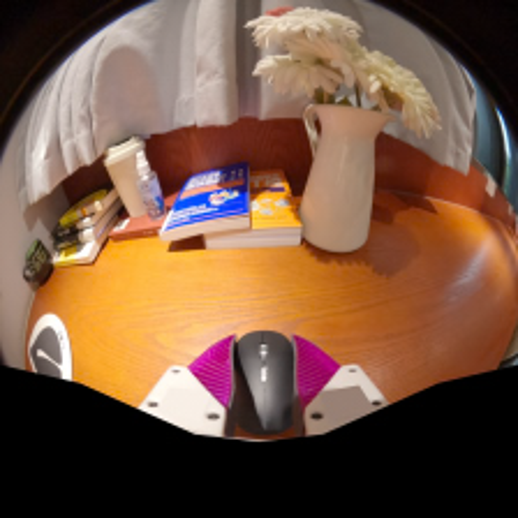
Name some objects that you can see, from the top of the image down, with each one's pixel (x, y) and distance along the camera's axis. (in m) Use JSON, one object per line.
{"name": "white paper cup", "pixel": [121, 167], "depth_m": 0.275}
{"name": "clear spray bottle", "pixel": [149, 186], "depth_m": 0.301}
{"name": "blue book", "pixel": [216, 200], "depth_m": 0.320}
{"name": "white pitcher vase", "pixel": [336, 204], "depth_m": 0.258}
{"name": "yellow book", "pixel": [276, 220], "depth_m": 0.306}
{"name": "red book", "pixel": [128, 227], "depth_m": 0.345}

